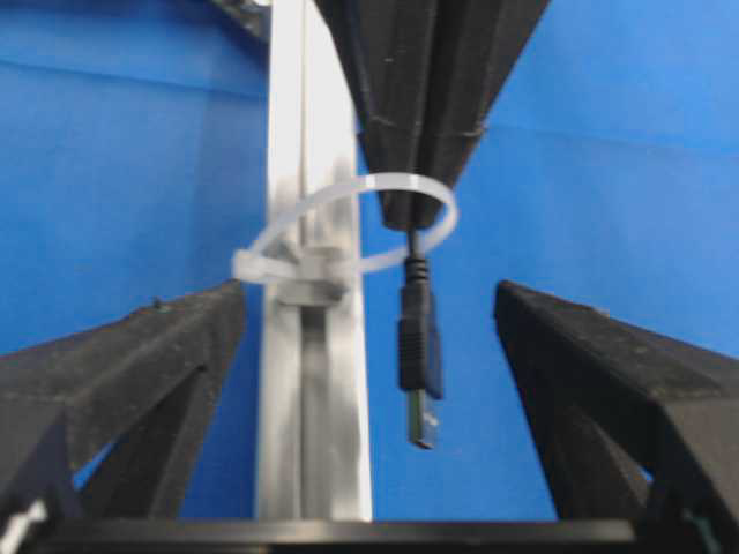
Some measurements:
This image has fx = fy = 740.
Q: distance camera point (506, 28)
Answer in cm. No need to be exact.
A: 17 cm.
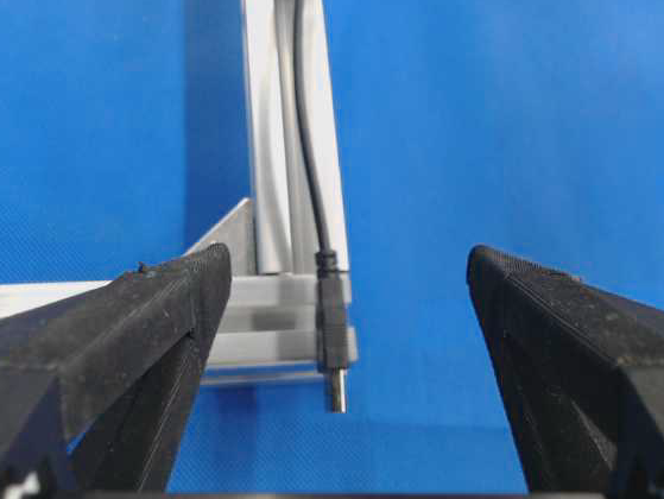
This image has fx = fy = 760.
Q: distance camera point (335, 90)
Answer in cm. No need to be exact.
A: 31 cm.
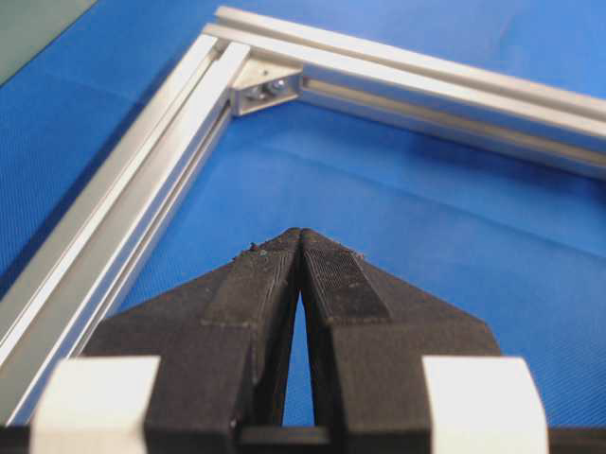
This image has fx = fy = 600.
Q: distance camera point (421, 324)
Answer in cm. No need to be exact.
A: 8 cm.
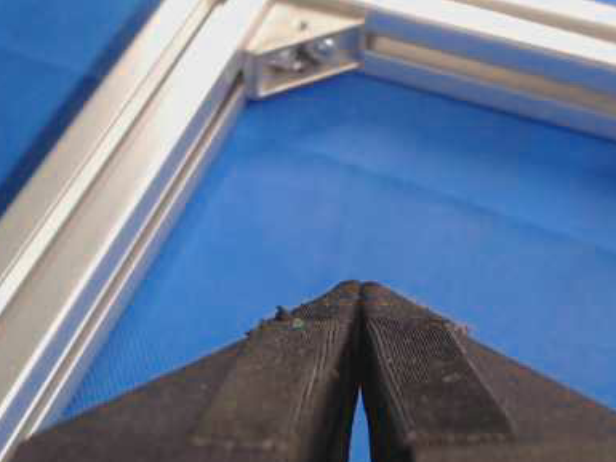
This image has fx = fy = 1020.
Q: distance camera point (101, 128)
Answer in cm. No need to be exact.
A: 27 cm.
